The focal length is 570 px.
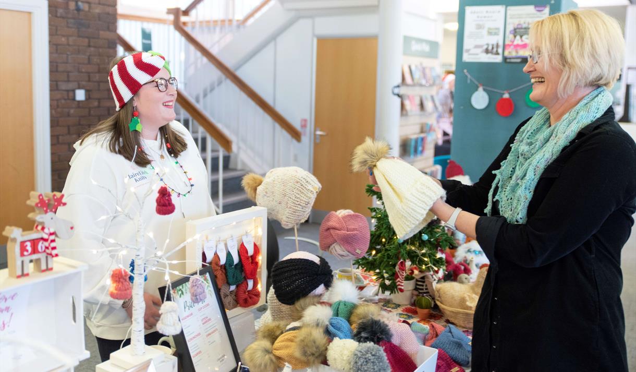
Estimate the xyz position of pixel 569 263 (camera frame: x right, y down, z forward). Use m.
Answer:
(0.57, 0.18, 1.31)

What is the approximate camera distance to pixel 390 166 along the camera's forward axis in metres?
1.46

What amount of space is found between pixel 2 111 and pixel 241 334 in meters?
3.78

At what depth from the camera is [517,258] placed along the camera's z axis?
130cm

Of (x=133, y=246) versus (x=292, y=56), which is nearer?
(x=133, y=246)

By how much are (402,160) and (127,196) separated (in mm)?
742

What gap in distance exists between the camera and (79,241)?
143cm

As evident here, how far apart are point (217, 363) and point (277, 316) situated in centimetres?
29

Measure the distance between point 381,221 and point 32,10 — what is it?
12.6 feet

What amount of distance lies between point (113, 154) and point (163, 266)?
13.3 inches

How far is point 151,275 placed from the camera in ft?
5.31

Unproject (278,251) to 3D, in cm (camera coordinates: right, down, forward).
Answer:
(-17, 29, 250)

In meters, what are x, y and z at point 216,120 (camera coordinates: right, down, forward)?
(-1.23, -0.79, 6.94)

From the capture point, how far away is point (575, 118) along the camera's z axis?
1.31 meters

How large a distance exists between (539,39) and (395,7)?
4324 mm

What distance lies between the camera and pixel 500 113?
3551 mm

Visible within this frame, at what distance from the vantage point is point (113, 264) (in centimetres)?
142

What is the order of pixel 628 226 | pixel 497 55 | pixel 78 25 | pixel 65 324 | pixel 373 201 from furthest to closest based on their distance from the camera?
pixel 373 201 > pixel 78 25 > pixel 497 55 > pixel 628 226 > pixel 65 324

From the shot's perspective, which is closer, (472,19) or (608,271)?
(608,271)

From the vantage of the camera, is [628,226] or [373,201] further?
[373,201]

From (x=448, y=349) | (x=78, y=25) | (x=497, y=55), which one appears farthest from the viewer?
(x=78, y=25)

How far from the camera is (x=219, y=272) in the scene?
5.12 ft

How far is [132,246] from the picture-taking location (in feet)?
3.89
